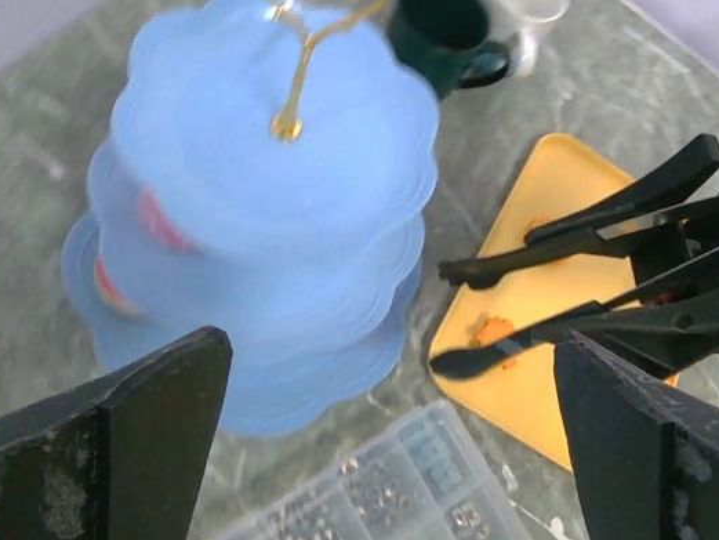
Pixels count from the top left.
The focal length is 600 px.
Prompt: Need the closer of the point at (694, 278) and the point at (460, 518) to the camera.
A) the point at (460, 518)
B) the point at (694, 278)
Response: B) the point at (694, 278)

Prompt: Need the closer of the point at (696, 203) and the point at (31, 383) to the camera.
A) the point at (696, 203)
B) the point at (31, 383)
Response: A) the point at (696, 203)

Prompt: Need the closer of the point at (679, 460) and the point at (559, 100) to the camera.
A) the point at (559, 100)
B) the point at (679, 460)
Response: B) the point at (679, 460)

